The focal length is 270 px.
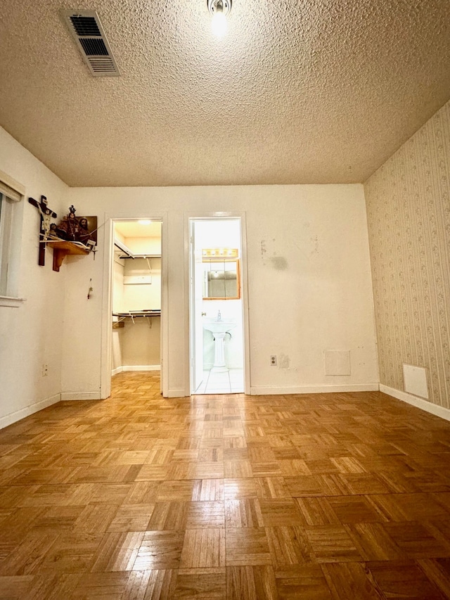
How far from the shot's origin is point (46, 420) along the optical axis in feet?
7.47

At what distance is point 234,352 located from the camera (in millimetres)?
4758

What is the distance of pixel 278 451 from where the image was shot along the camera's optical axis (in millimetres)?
1633

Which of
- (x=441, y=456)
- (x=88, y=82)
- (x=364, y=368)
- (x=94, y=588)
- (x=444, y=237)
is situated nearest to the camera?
(x=94, y=588)

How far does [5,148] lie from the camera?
7.30 ft

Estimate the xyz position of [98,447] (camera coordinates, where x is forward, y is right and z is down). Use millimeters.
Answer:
(1740, -819, 959)

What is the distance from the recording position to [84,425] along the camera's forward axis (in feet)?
7.04

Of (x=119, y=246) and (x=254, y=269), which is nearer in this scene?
(x=254, y=269)

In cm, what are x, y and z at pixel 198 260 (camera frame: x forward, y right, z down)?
(380, -37, -56)

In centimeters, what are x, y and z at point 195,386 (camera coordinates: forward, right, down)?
(322, -35, 104)

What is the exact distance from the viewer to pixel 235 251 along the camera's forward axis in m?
4.99

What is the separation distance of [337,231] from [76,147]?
2887 mm

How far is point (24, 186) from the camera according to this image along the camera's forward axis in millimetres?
2434

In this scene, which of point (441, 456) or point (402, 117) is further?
point (402, 117)

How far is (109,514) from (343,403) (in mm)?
2215

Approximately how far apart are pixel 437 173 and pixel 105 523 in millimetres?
3113

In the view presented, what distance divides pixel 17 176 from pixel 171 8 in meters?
1.89

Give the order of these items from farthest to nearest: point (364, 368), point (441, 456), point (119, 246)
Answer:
point (119, 246), point (364, 368), point (441, 456)

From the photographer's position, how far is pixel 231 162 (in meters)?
2.79

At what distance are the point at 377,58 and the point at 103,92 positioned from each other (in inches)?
71.6

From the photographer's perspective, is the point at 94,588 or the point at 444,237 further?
the point at 444,237

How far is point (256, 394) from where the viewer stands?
3.00 m

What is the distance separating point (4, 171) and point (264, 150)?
2262 mm
